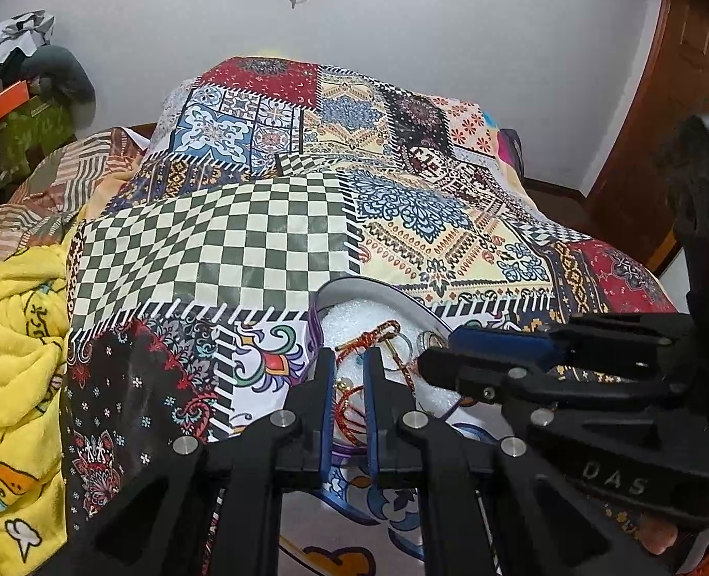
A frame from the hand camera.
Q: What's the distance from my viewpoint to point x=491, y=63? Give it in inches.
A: Close to 44.8 inches.
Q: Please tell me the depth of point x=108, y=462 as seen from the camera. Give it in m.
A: 0.135 metres.
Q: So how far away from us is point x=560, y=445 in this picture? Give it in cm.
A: Close to 6.4 centimetres.
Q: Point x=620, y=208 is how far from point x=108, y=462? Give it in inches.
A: Straight line: 92.1 inches.
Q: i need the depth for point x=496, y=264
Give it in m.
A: Roughly 0.245 metres.
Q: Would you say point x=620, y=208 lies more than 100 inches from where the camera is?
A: no
